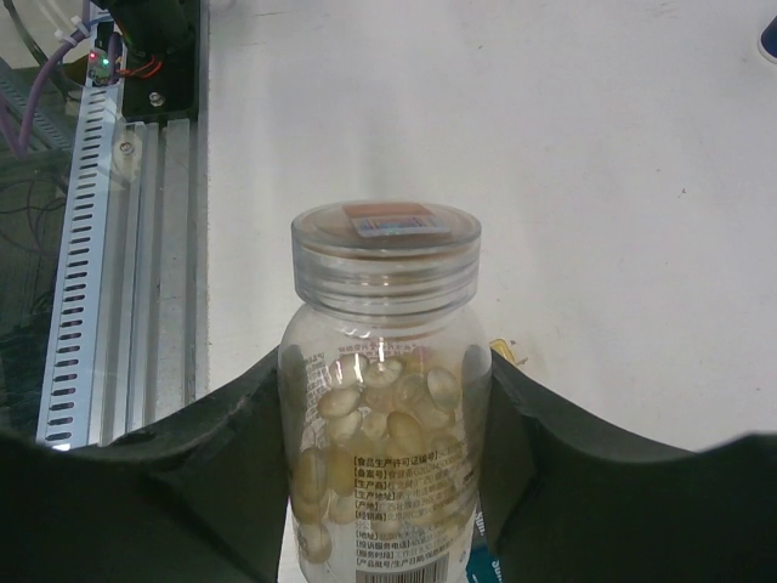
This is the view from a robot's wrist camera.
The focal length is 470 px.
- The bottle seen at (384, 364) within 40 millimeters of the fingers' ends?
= no
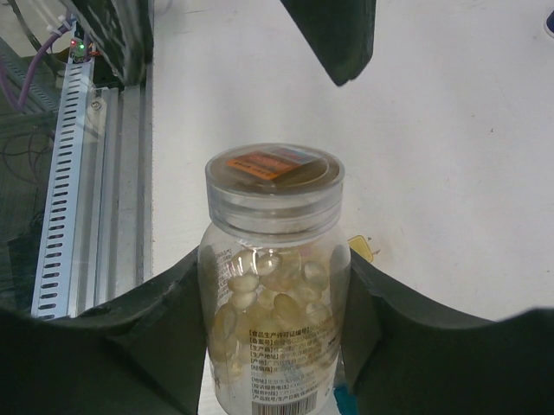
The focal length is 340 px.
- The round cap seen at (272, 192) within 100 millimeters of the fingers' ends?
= yes
